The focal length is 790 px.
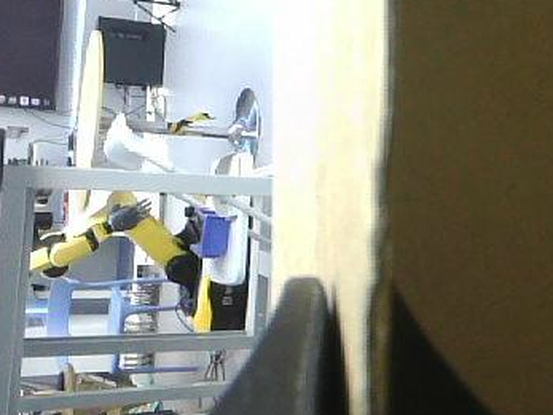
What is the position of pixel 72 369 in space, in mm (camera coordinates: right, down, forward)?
(-1014, 801, 4171)

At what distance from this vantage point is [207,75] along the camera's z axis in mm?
4879

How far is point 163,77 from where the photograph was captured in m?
5.799

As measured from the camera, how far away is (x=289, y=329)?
0.100 metres

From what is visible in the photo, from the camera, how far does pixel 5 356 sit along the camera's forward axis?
6.252ft

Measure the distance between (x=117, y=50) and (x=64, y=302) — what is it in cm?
179.2

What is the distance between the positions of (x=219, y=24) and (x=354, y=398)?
15.689ft

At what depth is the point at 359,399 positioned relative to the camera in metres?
0.088

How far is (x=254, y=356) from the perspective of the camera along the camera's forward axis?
9.5cm

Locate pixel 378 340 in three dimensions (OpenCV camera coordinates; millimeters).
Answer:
(12, 15, 93)

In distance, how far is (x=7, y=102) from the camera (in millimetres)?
5653

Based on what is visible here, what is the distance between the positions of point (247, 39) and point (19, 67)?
2179 mm

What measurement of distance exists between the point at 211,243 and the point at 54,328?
1.929 m

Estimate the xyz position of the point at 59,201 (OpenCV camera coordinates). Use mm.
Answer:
(-1357, -44, 5120)

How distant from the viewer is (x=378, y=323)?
9.2 centimetres

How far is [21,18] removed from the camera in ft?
18.576
